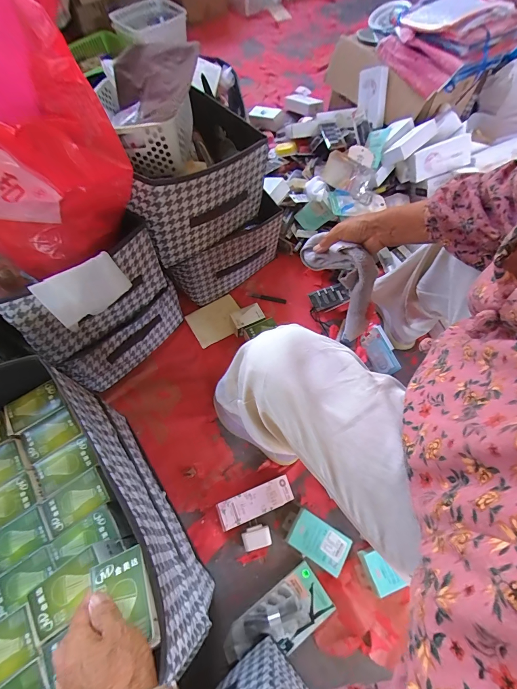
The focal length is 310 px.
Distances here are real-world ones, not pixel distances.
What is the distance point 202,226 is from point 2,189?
0.316 meters

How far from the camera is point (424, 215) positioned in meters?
0.437

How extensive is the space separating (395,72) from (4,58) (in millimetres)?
1021

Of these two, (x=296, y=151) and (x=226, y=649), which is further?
(x=296, y=151)

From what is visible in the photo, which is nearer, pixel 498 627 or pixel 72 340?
pixel 498 627

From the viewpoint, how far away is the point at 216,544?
2.036 feet

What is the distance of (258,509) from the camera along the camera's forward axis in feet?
2.071

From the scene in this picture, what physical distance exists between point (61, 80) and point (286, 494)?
79.0cm

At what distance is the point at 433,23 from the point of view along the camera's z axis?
86.6 centimetres

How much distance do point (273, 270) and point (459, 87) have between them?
79.0cm

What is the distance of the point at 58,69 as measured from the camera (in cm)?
43.2

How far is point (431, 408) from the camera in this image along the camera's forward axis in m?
0.242

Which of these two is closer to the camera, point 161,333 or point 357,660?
point 357,660

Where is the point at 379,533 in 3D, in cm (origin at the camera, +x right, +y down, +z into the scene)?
(10.6, 16.6, 27.5)

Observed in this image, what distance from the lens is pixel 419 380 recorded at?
28.1 cm

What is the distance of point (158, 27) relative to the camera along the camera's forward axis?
1.461m

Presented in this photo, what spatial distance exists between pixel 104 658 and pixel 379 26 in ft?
5.191

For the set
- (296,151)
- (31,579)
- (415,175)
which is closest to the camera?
(31,579)

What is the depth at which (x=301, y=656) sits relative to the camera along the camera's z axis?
552 mm

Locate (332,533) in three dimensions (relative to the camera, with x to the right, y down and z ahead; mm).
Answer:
(144, 369, 612)

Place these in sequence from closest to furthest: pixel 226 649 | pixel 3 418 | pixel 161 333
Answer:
pixel 3 418, pixel 226 649, pixel 161 333

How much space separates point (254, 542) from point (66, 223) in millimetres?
652

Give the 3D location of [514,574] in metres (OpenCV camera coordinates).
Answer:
(0.096, 0.086, 0.117)
